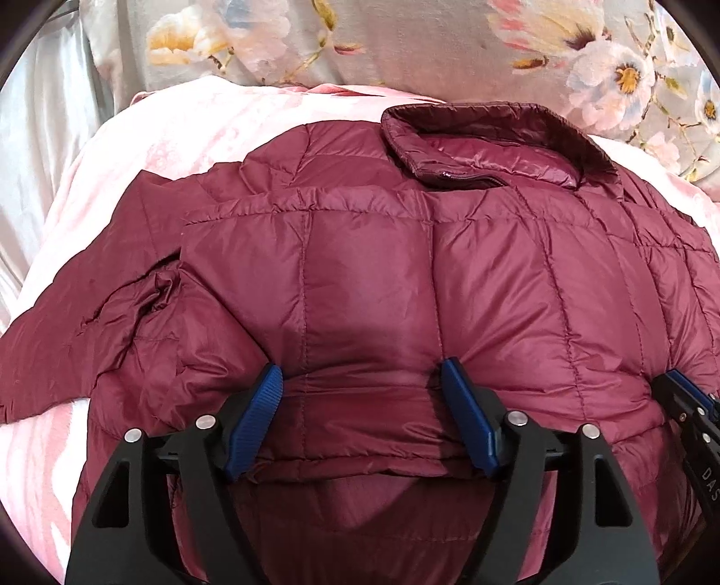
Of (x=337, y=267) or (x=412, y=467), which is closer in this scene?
(x=412, y=467)

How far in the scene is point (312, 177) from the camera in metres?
0.19

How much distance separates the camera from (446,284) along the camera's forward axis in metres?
0.12

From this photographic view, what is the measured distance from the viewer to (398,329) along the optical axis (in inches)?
4.19

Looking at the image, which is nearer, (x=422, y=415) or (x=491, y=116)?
(x=422, y=415)

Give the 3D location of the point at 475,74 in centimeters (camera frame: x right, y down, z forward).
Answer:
(16.5, -31.1, 27.7)

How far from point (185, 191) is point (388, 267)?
0.579 ft

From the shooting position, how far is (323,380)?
0.10 meters

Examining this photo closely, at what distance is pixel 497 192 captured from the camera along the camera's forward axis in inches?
5.65

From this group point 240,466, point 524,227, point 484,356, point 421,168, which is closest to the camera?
point 240,466

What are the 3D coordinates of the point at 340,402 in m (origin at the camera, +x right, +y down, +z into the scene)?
(-0.007, 0.043, 0.101)

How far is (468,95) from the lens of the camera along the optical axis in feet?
1.06

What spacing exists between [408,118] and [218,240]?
200 millimetres

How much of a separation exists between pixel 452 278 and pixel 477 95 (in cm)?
38.0

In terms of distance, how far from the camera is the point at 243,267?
112mm

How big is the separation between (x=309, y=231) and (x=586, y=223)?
173 millimetres

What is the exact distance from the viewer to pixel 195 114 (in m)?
0.25

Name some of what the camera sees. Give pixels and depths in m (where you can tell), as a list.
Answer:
- pink blanket [179, 126]: 0.238 m
- grey floral cover [405, 40]
- maroon quilted puffer jacket [405, 269]: 0.117 m
